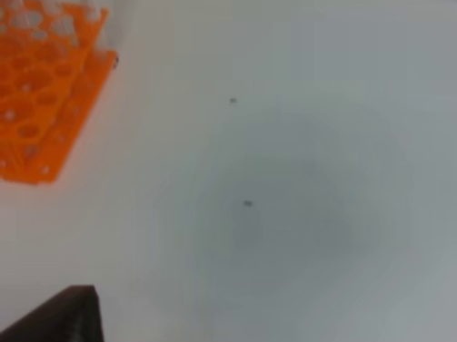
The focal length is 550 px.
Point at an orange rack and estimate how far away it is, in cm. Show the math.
Pixel: (53, 70)
Endpoints: (58, 14), (58, 174)
Span in the image = 174 − 14 = 160 px
Physical span ≈ 14.2 cm
Depth = focal length × physical span / span in the image = 550 × 14.2 / 160 = 48.8 cm
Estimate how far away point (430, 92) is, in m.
0.571
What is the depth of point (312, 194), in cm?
47.5
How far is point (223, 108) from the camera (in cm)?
52.8
